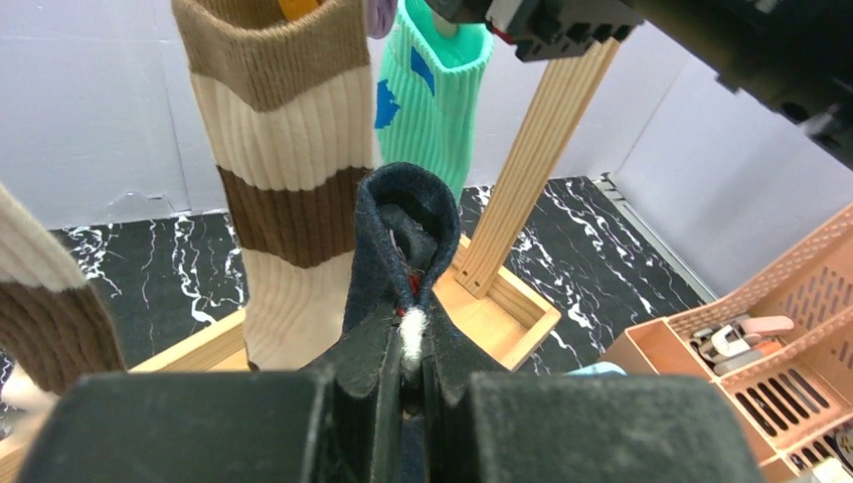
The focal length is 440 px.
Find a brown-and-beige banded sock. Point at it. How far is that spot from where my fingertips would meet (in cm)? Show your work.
Where the fingertips would meet: at (411, 297), depth ≈ 14.9 cm
Brown-and-beige banded sock: at (280, 70), depth ≈ 12.2 cm
Ahead = object depth − fingertip depth = 12.2 − 14.9 = -2.7 cm
Right of the fingertips ≈ -3.7 cm
Down from the fingertips ≈ -6.7 cm
Total distance = √(ahead² + right² + down²) = √((-2.7)² + (-3.7)² + (-6.7)²) = 8.1 cm
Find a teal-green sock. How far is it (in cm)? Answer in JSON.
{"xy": [434, 65], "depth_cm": 18.1}
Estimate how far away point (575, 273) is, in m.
0.669
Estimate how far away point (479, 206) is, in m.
0.738
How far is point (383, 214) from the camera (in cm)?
13.6
